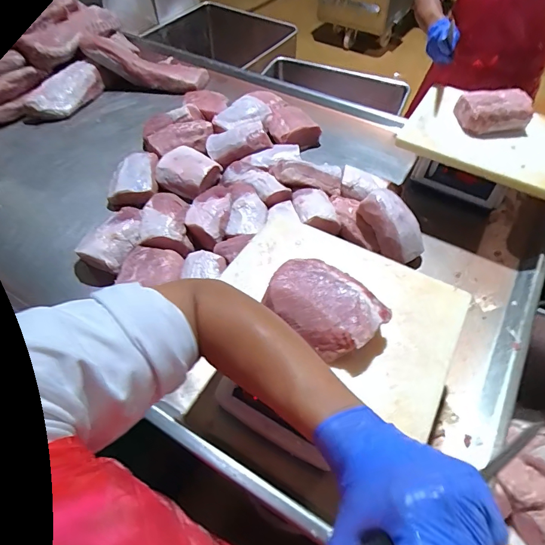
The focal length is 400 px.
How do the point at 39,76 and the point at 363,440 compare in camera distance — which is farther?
the point at 39,76

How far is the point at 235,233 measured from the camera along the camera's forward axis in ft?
2.88

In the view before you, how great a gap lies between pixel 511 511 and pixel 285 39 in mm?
1945

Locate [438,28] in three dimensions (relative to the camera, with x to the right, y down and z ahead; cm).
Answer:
(42.7, -62.9, 102.4)

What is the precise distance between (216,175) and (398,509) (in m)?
0.91

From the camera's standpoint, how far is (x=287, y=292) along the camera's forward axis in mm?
583

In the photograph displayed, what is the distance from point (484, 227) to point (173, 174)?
2.583 ft

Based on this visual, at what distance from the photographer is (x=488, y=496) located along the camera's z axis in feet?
0.78

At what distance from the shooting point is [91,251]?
830 mm

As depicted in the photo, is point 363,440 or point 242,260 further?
point 242,260

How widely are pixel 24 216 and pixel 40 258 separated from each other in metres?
0.19

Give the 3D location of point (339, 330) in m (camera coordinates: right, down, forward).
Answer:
(0.094, 0.081, 0.555)

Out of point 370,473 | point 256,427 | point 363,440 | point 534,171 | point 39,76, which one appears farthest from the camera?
point 39,76

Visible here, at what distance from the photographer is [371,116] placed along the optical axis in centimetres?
125.4

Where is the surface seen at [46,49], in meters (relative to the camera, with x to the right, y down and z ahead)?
(-0.731, -0.719, 1.283)

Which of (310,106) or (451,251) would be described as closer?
(451,251)

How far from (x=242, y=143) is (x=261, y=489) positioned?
0.79m

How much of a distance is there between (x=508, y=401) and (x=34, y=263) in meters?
1.00

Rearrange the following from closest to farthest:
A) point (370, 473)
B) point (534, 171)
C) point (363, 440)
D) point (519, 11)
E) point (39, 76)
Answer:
point (370, 473) → point (363, 440) → point (534, 171) → point (519, 11) → point (39, 76)

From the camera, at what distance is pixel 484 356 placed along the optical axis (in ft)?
2.55

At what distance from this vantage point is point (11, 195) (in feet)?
3.50

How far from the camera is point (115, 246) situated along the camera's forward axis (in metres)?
0.84

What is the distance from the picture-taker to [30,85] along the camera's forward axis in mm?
1213
